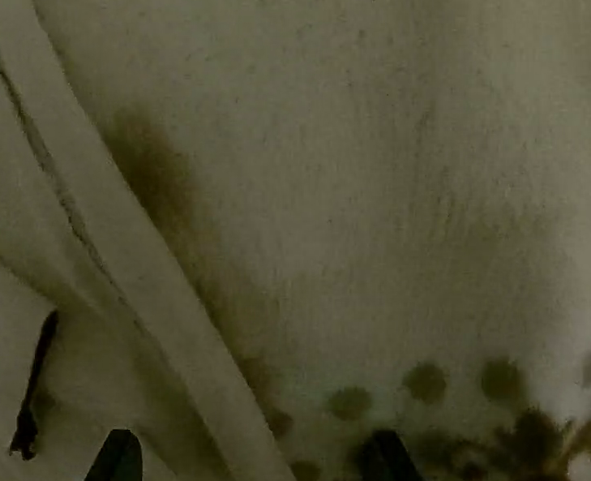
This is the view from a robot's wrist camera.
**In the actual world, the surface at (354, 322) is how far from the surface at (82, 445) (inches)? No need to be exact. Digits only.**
4

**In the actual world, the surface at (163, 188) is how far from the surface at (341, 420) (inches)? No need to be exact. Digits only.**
3

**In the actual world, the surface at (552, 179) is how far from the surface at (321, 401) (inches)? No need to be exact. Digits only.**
3

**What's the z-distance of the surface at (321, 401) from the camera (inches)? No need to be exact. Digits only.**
5

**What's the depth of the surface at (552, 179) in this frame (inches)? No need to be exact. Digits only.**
3

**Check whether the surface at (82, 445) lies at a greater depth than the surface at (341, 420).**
Yes

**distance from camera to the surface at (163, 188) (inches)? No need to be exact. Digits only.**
4

